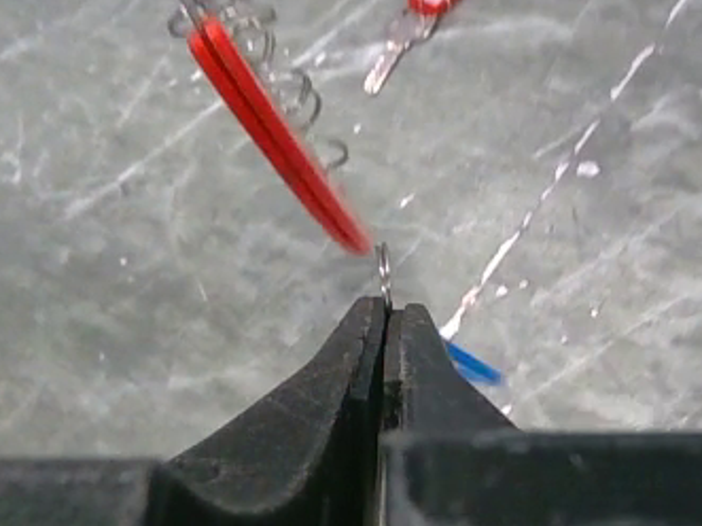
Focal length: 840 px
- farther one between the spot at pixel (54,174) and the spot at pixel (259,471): The spot at pixel (54,174).
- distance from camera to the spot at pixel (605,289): 30 cm.
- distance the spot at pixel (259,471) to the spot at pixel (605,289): 24 cm.
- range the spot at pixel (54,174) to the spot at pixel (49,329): 9 cm.
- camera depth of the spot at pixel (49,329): 38 cm.
